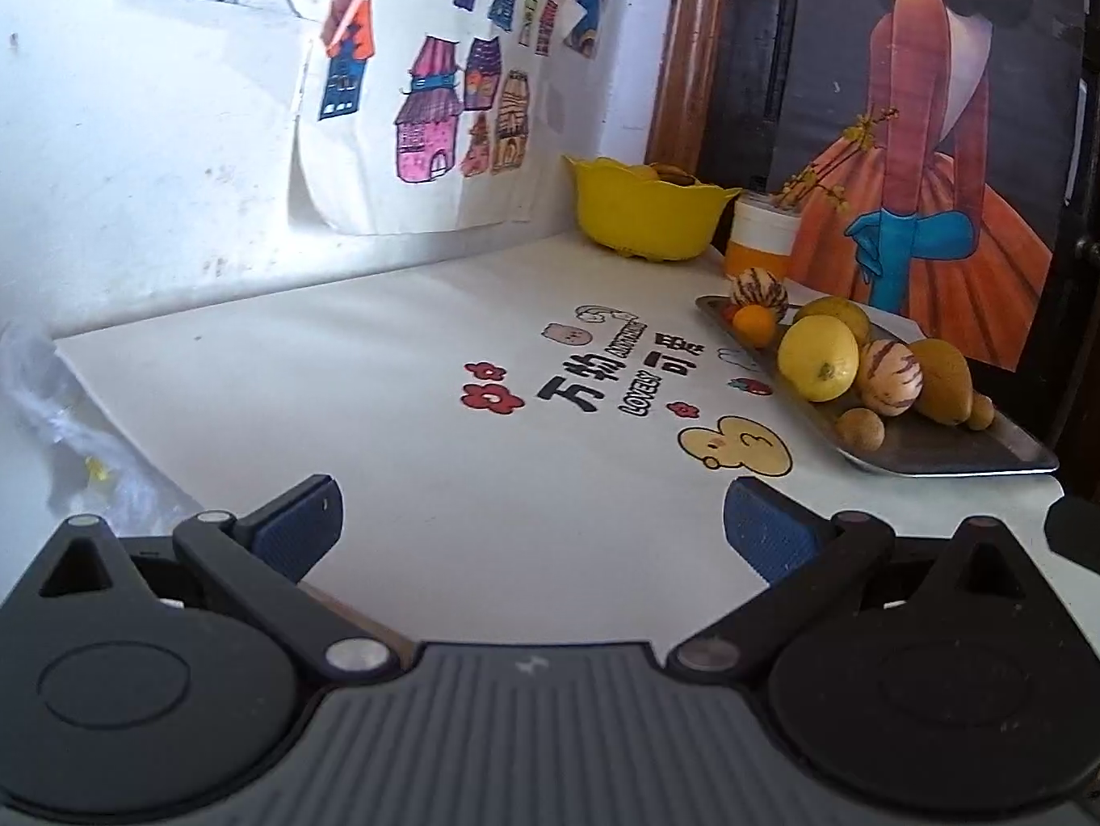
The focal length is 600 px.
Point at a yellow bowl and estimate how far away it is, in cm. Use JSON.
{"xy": [638, 214], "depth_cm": 64.5}
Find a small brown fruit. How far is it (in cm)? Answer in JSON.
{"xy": [862, 430], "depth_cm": 28.3}
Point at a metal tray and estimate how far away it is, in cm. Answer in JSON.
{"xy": [952, 459], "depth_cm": 28.3}
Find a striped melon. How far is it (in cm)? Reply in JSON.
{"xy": [889, 379], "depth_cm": 32.9}
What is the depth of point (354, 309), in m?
0.333
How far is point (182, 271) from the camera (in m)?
0.267
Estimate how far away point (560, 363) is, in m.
0.352
